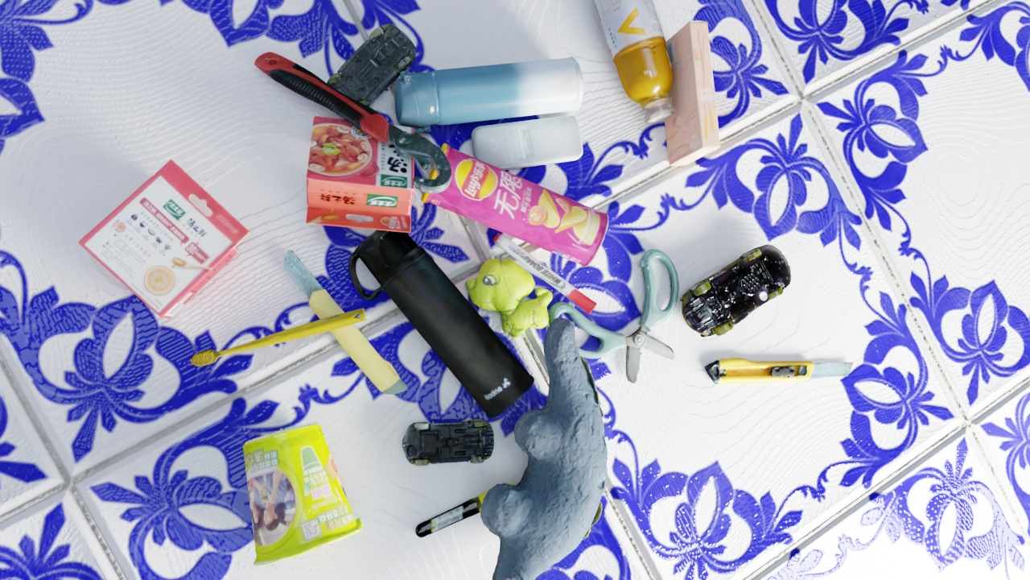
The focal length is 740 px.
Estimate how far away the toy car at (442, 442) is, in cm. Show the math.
Edge pixels: (402, 444), (493, 440)
True size across the view ~ 10.5 cm
Apparent size = sqrt((493 - 402)**2 + (444 - 440)**2) = 91 px
Distance = focal length * true size / apparent size = 740 * 10.5 / 91 = 85.4 cm
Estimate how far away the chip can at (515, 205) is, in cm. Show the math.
Edge pixels: (450, 178), (603, 241)
True size across the view ~ 19.3 cm
Apparent size = sqrt((603 - 450)**2 + (241 - 178)**2) = 165 px
Distance = focal length * true size / apparent size = 740 * 19.3 / 165 = 86.6 cm
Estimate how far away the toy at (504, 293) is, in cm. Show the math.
Edge pixels: (481, 266), (547, 326)
True size across the view ~ 10.6 cm
Apparent size = sqrt((547 - 481)**2 + (326 - 266)**2) = 89 px
Distance = focal length * true size / apparent size = 740 * 10.6 / 89 = 88.1 cm
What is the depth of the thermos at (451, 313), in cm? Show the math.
Edge pixels: (362, 242), (519, 399)
True size across the view ~ 25.2 cm
Apparent size = sqrt((519 - 362)**2 + (399 - 242)**2) = 222 px
Distance = focal length * true size / apparent size = 740 * 25.2 / 222 = 84.0 cm
